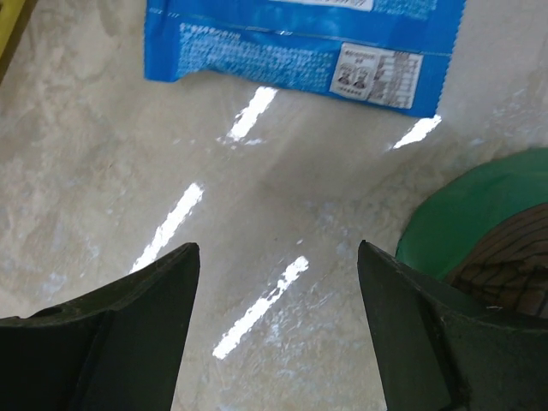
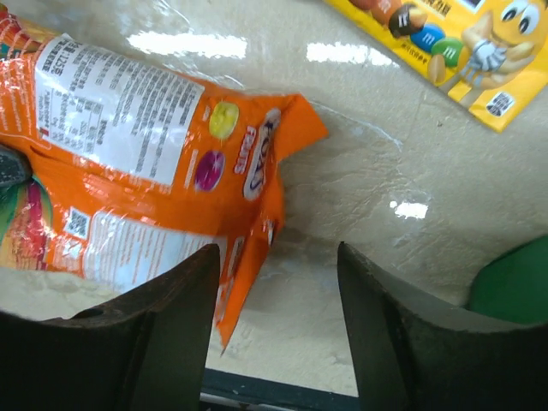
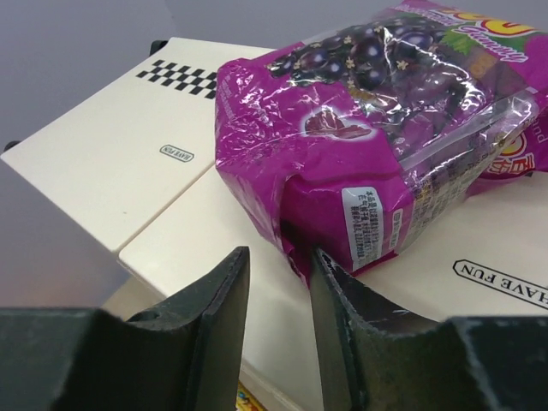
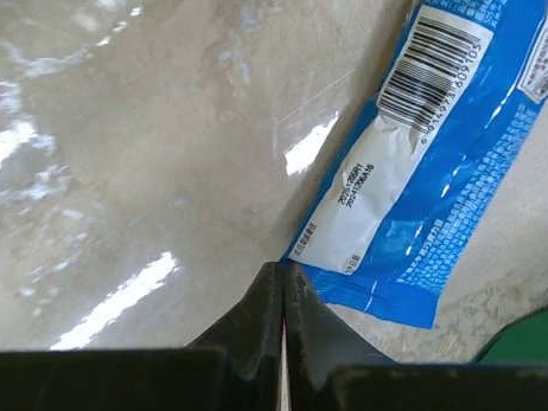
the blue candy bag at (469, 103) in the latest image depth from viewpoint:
5 inches
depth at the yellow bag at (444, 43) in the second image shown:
5 inches
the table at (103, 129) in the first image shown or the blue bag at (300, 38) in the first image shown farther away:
the table
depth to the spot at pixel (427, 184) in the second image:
6 inches
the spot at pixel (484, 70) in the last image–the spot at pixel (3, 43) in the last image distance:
5 inches
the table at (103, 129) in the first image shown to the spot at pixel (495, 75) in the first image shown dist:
8 inches
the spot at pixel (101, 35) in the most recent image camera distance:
5 inches
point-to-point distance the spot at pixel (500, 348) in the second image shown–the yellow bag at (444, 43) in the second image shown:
5 inches
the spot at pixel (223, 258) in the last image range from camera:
6 inches
